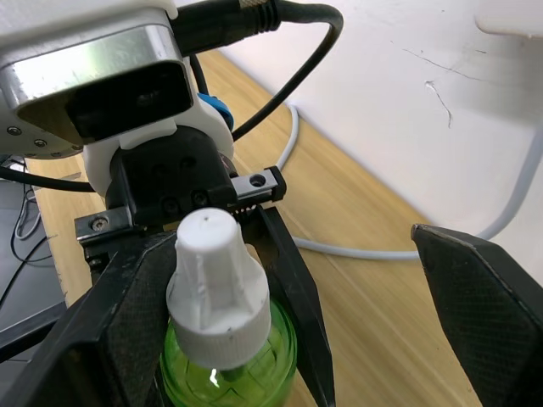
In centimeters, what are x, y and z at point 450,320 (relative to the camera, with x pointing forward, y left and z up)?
(8.4, -4.5, -3.0)

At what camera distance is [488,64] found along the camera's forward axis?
8.21 inches

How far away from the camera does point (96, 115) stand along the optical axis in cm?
8.4

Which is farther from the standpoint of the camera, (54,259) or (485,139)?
(54,259)

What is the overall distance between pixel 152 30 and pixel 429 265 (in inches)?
3.72

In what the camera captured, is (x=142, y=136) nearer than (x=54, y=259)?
Yes

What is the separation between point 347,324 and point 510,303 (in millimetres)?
200

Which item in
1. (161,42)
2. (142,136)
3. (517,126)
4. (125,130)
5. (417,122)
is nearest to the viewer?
(161,42)

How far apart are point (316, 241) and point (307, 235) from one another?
1.0 centimetres

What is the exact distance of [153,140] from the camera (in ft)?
0.414

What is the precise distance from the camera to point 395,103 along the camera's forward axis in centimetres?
28.5

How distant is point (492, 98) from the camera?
21.5 centimetres

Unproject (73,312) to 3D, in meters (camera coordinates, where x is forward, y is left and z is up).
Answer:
(0.061, 0.037, -0.020)

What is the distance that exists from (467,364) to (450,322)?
0.033 feet

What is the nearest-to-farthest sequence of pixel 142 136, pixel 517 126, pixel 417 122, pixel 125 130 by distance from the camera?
pixel 125 130 → pixel 142 136 → pixel 517 126 → pixel 417 122

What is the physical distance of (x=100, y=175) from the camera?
13.8 cm

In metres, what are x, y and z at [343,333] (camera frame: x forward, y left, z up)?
(0.244, -0.053, -0.096)

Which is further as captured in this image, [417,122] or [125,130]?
[417,122]

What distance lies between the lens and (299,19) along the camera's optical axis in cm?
10.5

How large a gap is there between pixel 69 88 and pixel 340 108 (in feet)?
1.021

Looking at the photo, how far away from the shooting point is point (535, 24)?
0.151 meters

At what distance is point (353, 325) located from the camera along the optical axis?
0.249 metres

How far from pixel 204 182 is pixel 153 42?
54 millimetres
